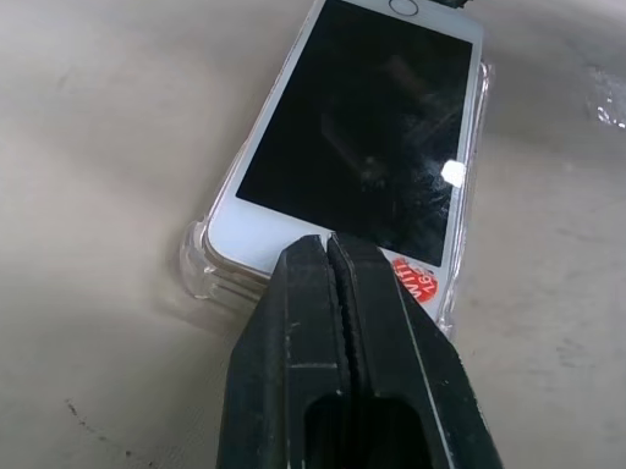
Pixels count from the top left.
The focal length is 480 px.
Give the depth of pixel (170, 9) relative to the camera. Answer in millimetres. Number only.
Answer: 178
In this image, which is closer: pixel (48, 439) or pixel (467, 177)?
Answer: pixel (48, 439)
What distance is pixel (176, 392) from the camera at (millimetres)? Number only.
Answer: 92
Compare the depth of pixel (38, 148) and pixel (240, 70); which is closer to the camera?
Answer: pixel (38, 148)
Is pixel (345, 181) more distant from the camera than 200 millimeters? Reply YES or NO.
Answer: NO.
